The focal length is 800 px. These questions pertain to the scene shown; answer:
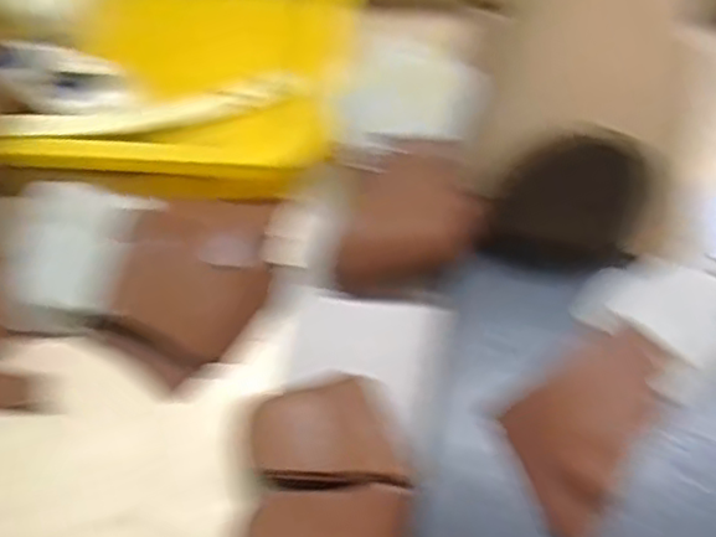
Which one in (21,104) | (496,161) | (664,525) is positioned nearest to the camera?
(664,525)

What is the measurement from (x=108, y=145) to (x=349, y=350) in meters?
0.205

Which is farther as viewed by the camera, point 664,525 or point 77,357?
point 77,357

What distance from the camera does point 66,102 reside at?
545 millimetres

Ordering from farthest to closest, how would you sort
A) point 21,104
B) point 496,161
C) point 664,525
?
point 21,104 > point 496,161 > point 664,525

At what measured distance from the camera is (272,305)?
495 millimetres

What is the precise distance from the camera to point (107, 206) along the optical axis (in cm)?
50.4

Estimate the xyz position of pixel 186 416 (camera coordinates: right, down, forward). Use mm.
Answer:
(-102, 88, 471)

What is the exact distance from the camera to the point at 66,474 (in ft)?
1.503

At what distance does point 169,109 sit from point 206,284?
0.450ft

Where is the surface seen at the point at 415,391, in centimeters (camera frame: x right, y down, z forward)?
(3.3, 7.1, 45.8)

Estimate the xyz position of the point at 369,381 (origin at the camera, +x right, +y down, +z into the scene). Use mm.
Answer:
(6, 64, 451)

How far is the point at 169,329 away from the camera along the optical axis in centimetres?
48.2

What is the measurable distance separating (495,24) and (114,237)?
292mm

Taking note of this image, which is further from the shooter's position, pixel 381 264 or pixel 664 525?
pixel 381 264

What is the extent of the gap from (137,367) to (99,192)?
0.115 m

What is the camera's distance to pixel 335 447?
0.423 m

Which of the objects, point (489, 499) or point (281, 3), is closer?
point (489, 499)

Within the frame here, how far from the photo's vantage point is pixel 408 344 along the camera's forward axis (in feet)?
1.562

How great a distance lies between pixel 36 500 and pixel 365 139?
0.287 meters

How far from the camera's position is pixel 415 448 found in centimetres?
43.4

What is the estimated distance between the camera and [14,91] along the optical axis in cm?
53.6

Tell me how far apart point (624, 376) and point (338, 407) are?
0.153m
